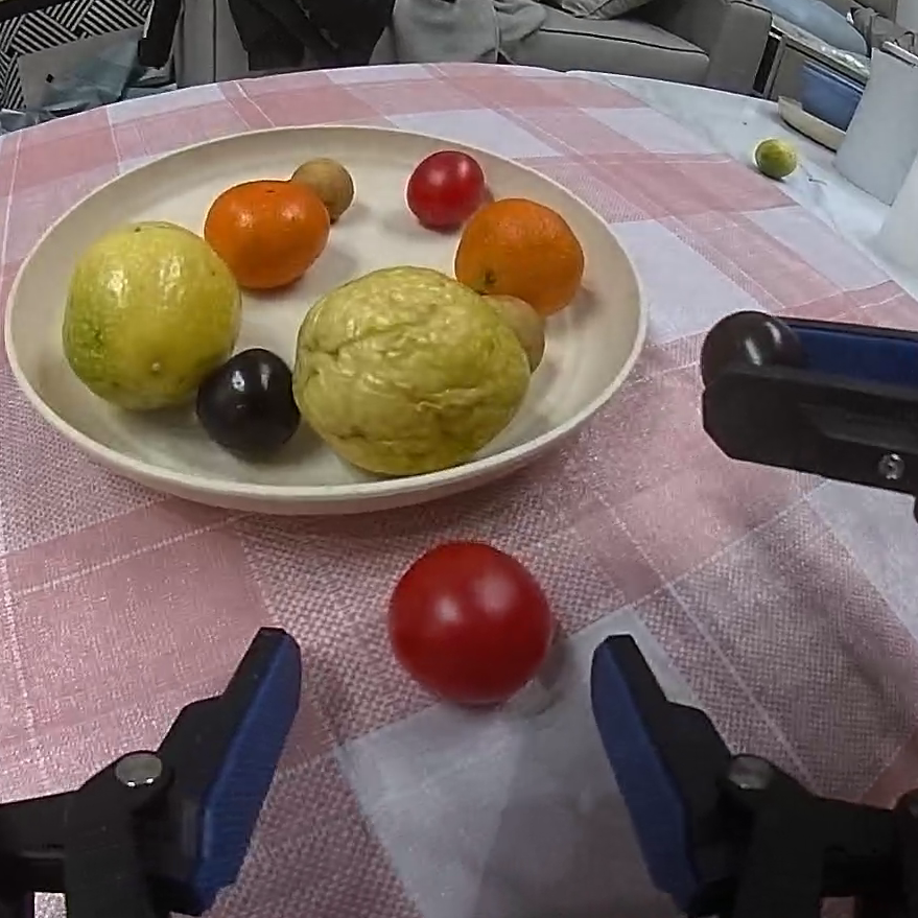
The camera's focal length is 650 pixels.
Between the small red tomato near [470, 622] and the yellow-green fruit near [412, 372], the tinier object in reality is the small red tomato.
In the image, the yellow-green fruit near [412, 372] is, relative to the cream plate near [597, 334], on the left.
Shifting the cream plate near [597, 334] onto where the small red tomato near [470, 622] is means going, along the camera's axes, 42 mm left, 69 mm down and 77 mm back.
